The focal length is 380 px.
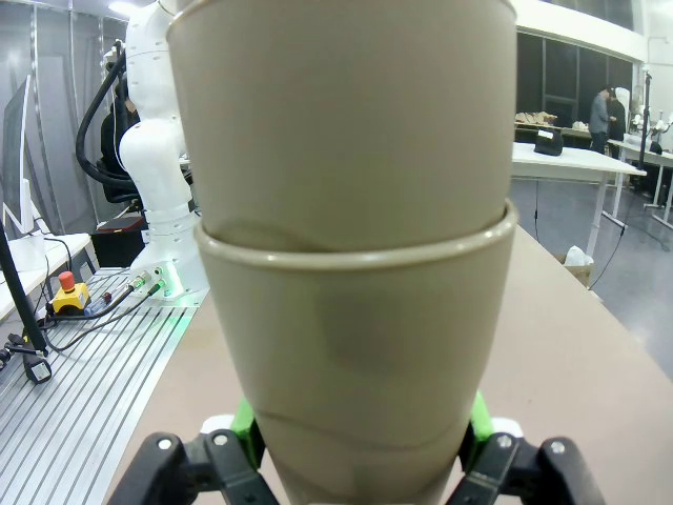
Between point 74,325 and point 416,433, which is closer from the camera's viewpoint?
point 416,433

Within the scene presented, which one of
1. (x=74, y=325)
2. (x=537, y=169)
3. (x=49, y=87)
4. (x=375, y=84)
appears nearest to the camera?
(x=375, y=84)

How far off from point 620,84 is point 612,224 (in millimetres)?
3136

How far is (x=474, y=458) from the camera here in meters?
0.099

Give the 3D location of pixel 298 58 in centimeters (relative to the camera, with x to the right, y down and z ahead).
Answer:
(-0.5, -2.8, 4.7)

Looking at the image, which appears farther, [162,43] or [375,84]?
[162,43]

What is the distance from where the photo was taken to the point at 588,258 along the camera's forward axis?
2009 mm

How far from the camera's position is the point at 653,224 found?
125.03 inches

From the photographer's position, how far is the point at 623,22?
377.0 cm

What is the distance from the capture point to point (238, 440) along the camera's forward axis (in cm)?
9.4

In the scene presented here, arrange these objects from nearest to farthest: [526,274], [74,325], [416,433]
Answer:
[416,433] → [526,274] → [74,325]

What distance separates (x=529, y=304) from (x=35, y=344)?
2.515 ft

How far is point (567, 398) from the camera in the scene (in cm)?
32.3

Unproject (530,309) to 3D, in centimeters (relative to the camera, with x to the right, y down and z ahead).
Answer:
(26.5, 6.5, 47.3)

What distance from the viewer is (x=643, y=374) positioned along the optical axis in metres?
0.327

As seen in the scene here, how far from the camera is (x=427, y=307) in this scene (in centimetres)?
6.3

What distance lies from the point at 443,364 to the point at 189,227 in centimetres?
80.8

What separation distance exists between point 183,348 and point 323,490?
39.5 cm

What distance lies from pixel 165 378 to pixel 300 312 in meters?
0.398

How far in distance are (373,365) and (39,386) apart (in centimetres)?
76.4

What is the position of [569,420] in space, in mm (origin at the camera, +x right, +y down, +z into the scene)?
(224, 152, 297)

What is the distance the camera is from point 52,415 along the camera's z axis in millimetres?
477

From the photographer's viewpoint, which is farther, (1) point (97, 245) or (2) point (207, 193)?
(1) point (97, 245)
